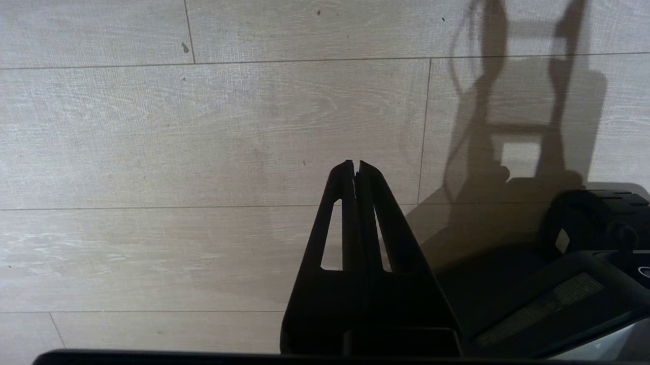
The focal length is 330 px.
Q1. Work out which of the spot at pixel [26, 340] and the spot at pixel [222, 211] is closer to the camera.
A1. the spot at pixel [222, 211]

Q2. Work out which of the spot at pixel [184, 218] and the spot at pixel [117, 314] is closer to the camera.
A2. the spot at pixel [184, 218]

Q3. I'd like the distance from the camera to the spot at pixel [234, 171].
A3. approx. 0.457 metres

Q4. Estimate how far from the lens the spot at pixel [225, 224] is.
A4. approx. 0.490 metres

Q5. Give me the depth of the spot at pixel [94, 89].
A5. approx. 0.417 metres

